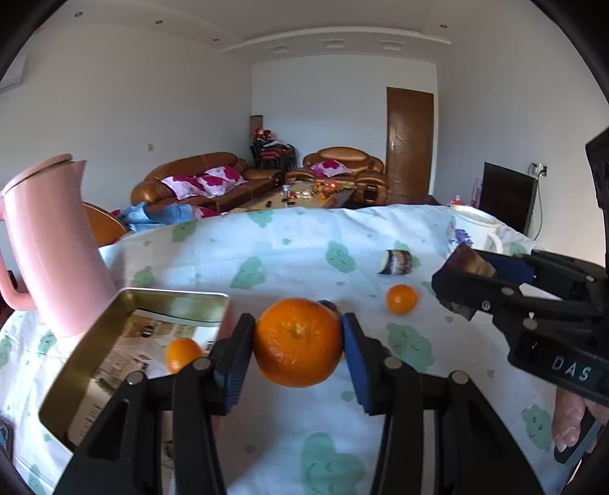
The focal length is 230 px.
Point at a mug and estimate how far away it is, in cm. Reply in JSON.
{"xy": [474, 227], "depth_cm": 28.7}
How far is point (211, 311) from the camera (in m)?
0.231
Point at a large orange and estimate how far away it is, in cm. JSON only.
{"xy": [299, 334], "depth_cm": 9.9}
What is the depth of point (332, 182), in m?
2.134
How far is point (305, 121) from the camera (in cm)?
375.0
